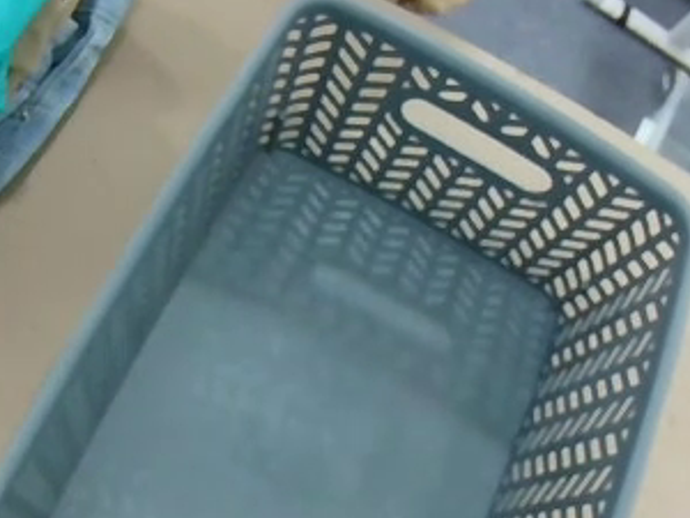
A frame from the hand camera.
**What's the 3D distance the spot at pixel (x=228, y=498) to the spot at pixel (x=233, y=291)? Report lengths in cm. Roughly is fine. Answer in a sentence.**
The distance separating the spot at pixel (x=228, y=498) and the spot at pixel (x=233, y=291) is roughly 11 centimetres.

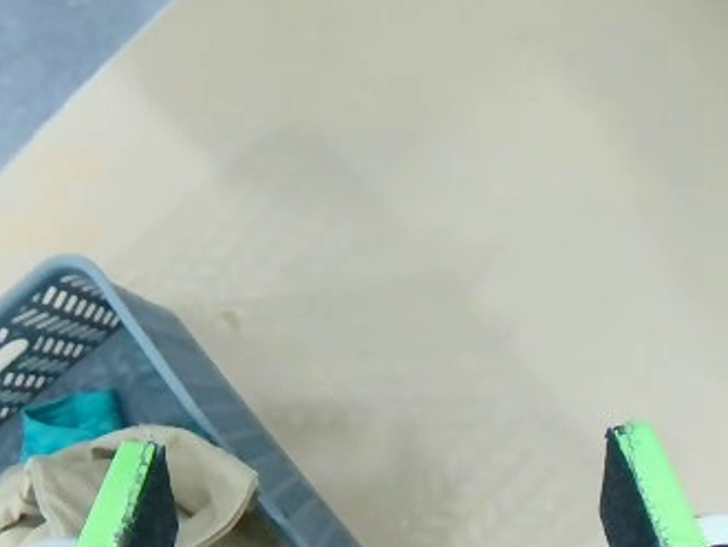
**What's the 3D distance the spot at pixel (x=234, y=89) to the spot at pixel (x=660, y=305)? Report lengths in cm. Roughly is fine. Answer in a sentence.**
The distance separating the spot at pixel (x=234, y=89) and the spot at pixel (x=660, y=305) is roughly 30 centimetres.

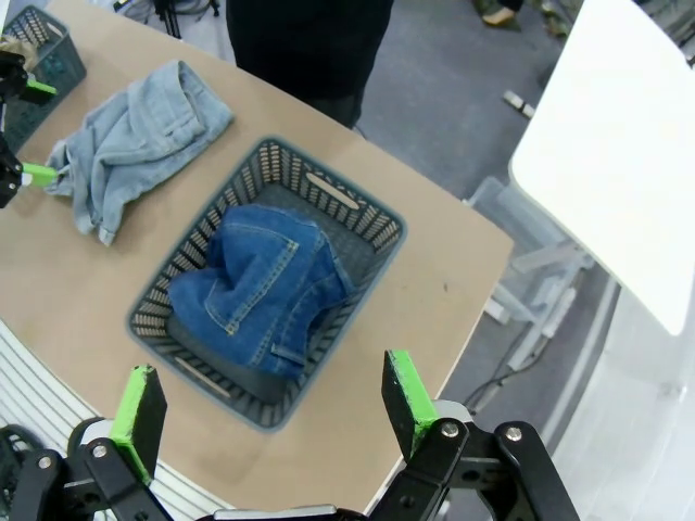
**What's the 3D distance the spot at pixel (x=357, y=64) to the spot at pixel (x=117, y=471)? Report lengths in cm. Roughly is fine. Answer in a sentence.**
The distance separating the spot at pixel (x=357, y=64) and the spot at pixel (x=117, y=471) is roughly 74 centimetres.

